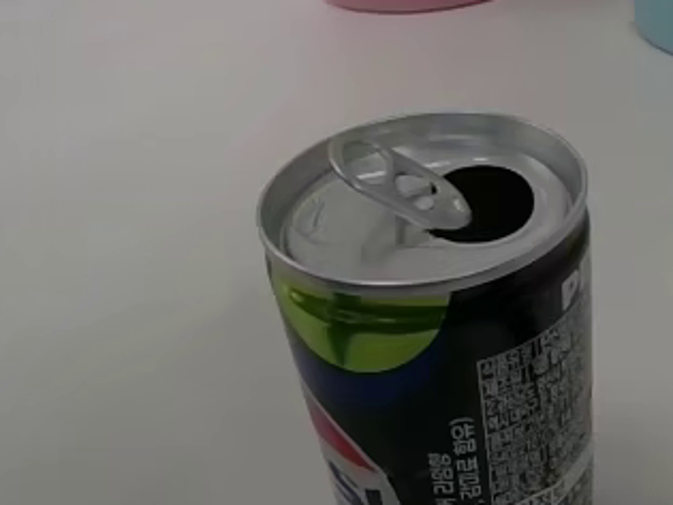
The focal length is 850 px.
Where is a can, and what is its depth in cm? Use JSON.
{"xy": [430, 384], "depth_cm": 12.4}
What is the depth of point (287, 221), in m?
0.134
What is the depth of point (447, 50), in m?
0.452
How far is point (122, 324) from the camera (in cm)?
28.8
